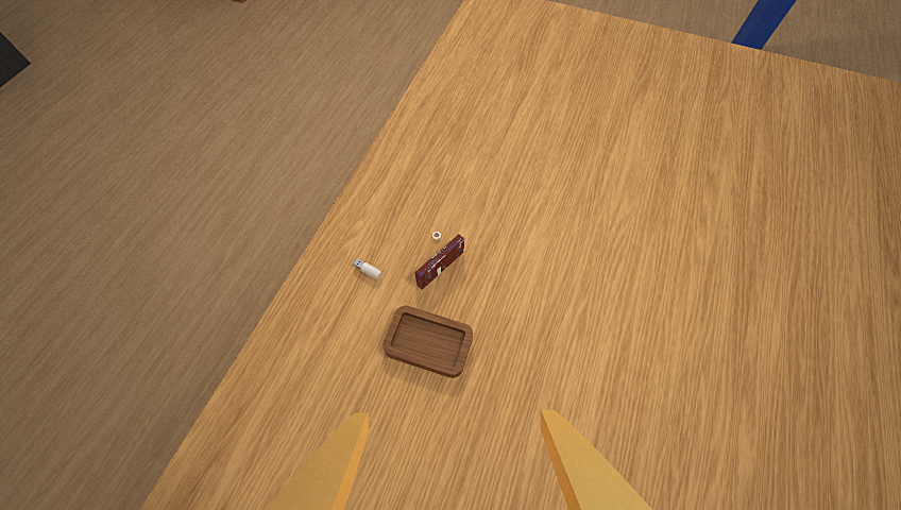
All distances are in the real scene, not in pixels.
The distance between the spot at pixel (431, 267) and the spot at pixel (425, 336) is 76 millimetres.
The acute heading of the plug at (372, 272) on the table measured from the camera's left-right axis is 31°.
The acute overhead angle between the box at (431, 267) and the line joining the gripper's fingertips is 44°.
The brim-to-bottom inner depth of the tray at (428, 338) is 8 millimetres.
